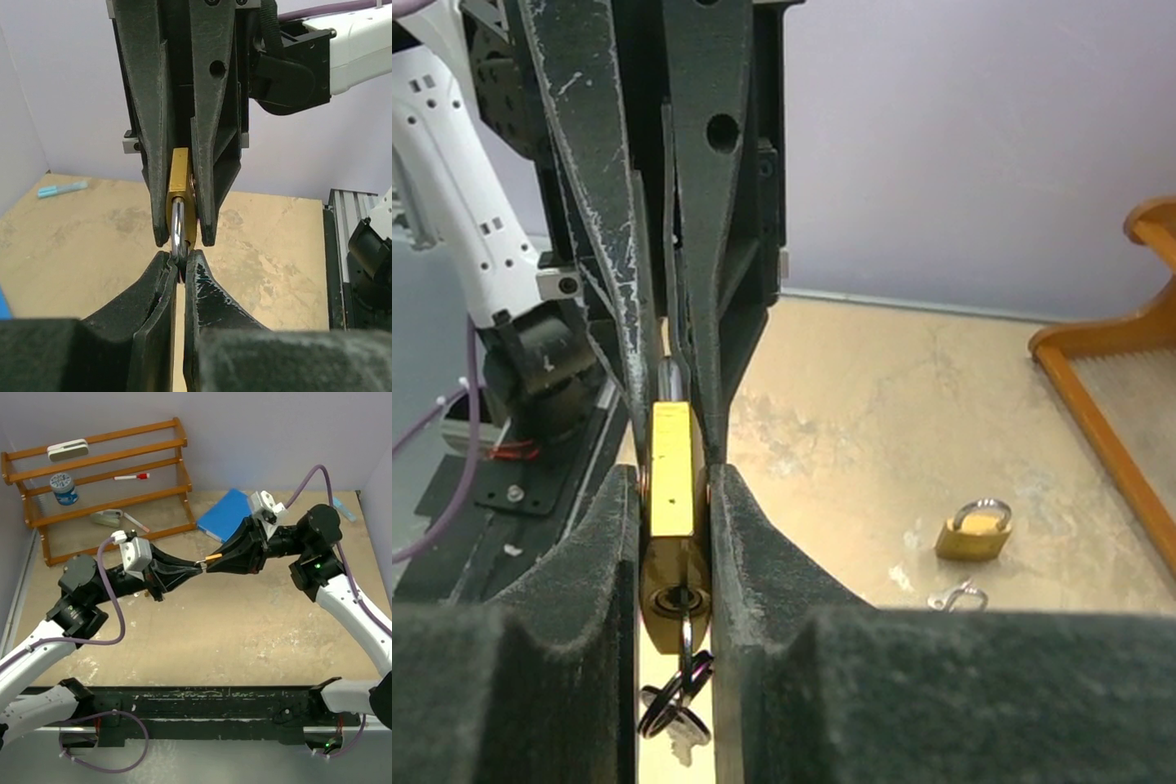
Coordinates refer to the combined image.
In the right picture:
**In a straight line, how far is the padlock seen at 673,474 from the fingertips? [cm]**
Approximately 3.0 centimeters

